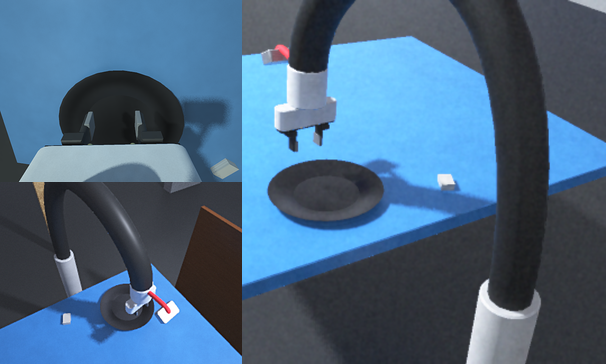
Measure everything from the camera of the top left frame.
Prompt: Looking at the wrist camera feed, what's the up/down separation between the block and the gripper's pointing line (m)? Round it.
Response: Jog 0.16 m down.

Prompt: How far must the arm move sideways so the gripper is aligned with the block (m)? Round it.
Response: Estimate: 0.21 m to the right.

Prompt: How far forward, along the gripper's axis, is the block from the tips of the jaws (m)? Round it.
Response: The block is 0.04 m ahead.

